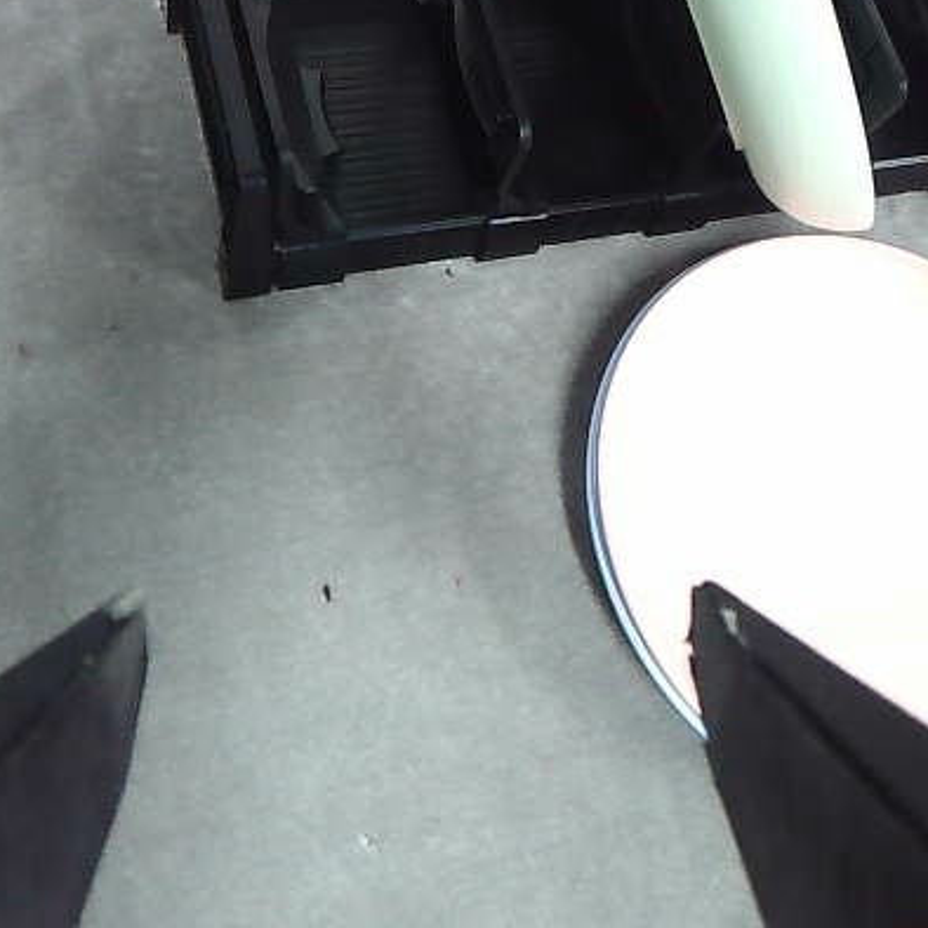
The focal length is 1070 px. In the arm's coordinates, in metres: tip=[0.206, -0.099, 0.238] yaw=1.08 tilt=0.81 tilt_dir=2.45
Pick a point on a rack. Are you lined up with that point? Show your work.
Rack: pixel (446, 104)
Spot straight below the gripper: (276, 763)
Gap right in the image ≈ 0.050 m
Gap up in the image ≈ 0.231 m
Image right, in the arm's axes = (cos(yaw), sin(yaw)) = (cos(1.08), sin(1.08)) = (0.471, 0.882)
Image up, in the arm's axes = (-sin(yaw), cos(yaw)) = (-0.882, 0.471)
Move = gap right · image right + gap up · image up = 0.050 · (0.471, 0.882) + 0.231 · (-0.882, 0.471) = (-0.180, 0.153) m
New position = tip + move = (0.206, -0.099) + (-0.180, 0.153) = (0.026, 0.054) m
Distance to move = √((-0.180)² + 0.153²) = 0.236 m
Lined up (within 0.02 m)? 0.236 ≥ 0.02, so no
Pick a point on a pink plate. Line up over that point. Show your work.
Pink plate: pixel (834, 434)
Spot straight below the gripper: (276, 763)
Gap right in the image ≈ 0.198 m
Gap up in the image ≈ 0.114 m
Image right, in the arm's axes = (cos(yaw), sin(yaw)) = (cos(1.08), sin(1.08)) = (0.471, 0.882)
Image up, in the arm's axes = (-sin(yaw), cos(yaw)) = (-0.882, 0.471)
Move = gap right · image right + gap up · image up = 0.198 · (0.471, 0.882) + 0.114 · (-0.882, 0.471) = (-0.007, 0.228) m
New position = tip + move = (0.206, -0.099) + (-0.007, 0.228) = (0.199, 0.129) m
Distance to move = √((-0.007)² + 0.228²) = 0.228 m
Lined up already (within 0.02 m)? 0.228 ≥ 0.02, so no
